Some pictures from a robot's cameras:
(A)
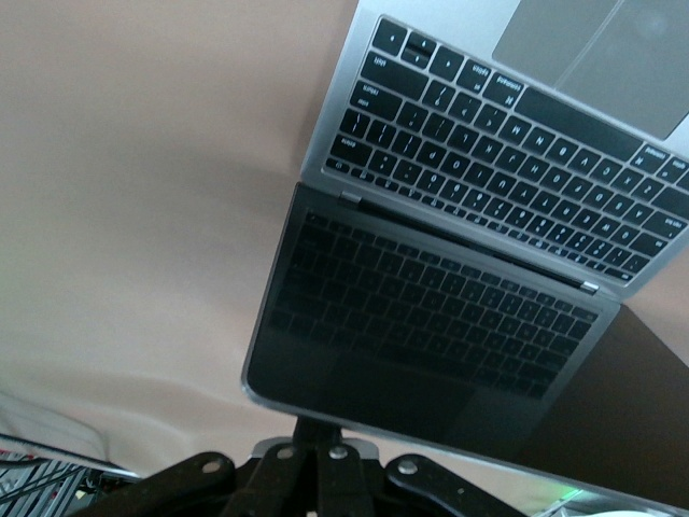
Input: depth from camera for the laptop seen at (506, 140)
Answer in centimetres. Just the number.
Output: 27.9
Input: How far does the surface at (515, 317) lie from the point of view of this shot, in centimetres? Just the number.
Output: 27.4
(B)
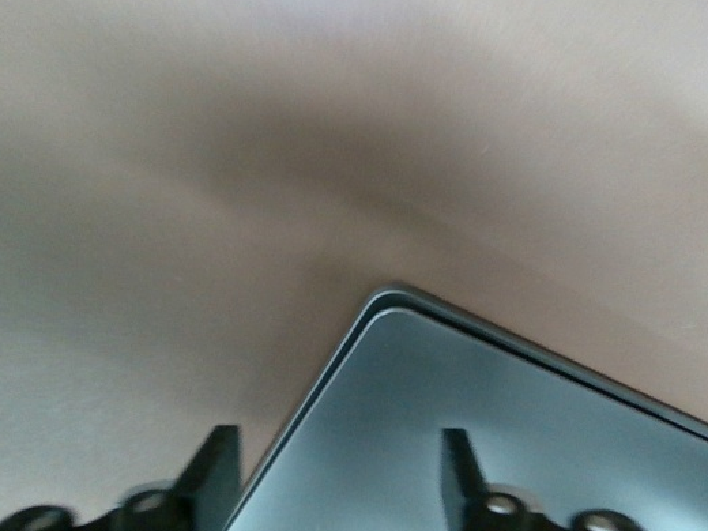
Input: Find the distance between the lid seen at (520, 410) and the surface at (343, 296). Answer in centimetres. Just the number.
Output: 8.2
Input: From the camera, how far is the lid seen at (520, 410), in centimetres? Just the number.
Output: 19.8
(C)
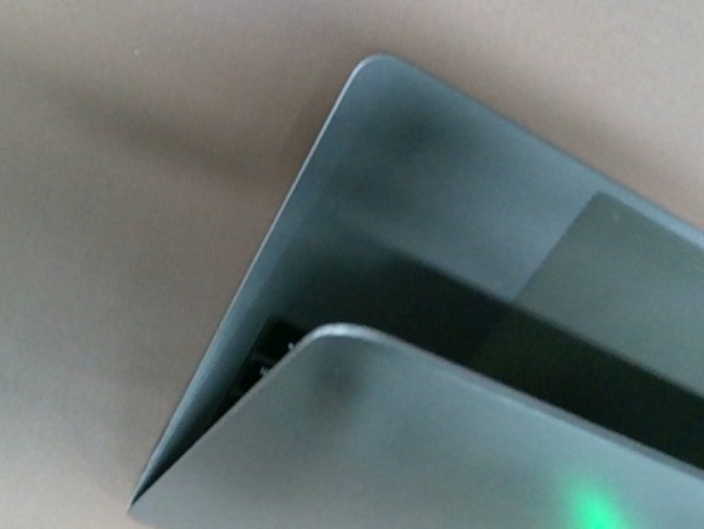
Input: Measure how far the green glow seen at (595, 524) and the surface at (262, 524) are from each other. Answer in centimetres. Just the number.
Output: 12.7
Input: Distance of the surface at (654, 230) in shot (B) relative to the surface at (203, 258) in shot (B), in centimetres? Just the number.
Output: 14.7
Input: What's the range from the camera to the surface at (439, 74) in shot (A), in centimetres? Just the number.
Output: 25.5
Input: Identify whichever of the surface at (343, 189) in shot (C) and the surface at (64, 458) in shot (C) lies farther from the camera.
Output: surface at (64, 458) in shot (C)
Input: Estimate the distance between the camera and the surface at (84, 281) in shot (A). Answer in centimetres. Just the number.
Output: 37.0
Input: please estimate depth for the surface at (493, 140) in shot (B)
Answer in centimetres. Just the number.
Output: 15.3
